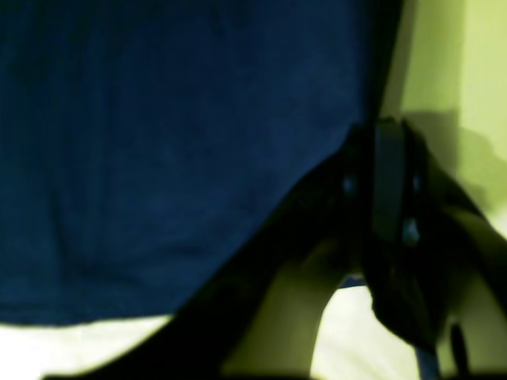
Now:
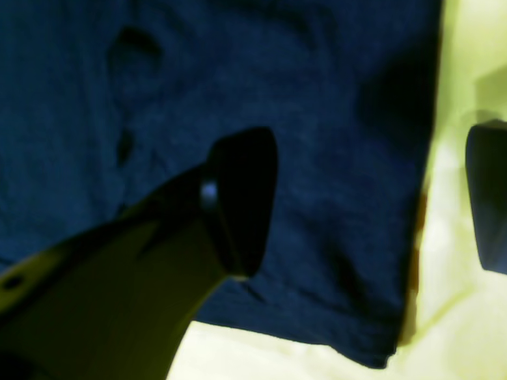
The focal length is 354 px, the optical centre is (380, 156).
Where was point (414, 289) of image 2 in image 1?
hidden
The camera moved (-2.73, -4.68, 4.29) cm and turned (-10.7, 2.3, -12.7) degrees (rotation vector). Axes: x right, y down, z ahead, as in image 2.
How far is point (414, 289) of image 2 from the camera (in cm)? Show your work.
Same point in image 1: hidden, so can't triangulate
Depth by eye ≈ 16.4 cm
